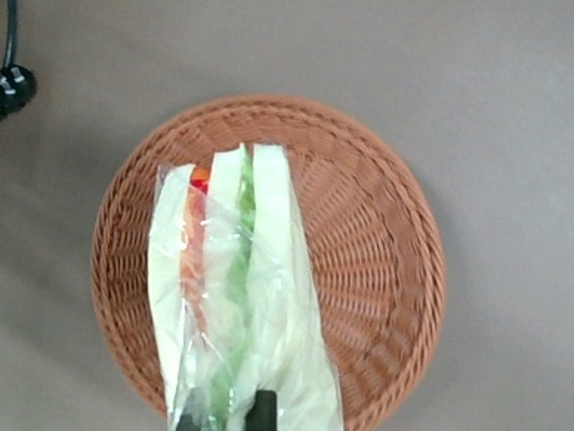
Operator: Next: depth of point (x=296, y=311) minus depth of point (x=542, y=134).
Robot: -0.268 meters
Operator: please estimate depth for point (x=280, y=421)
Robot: 0.166 meters
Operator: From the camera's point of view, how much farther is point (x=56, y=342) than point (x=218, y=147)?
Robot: 0.078 meters
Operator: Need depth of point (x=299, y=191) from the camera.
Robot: 0.488 meters
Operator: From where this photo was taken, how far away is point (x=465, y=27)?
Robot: 0.462 meters
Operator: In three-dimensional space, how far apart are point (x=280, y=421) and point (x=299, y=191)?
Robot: 0.331 meters
